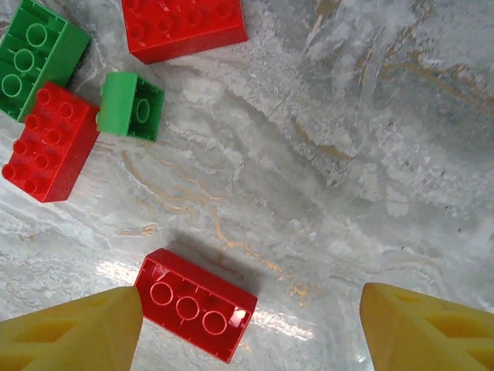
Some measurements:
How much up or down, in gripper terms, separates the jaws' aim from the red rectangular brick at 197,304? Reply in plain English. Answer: I'd say 51 millimetres down.
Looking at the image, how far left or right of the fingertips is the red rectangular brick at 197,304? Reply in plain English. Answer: 27 millimetres left, more or less.
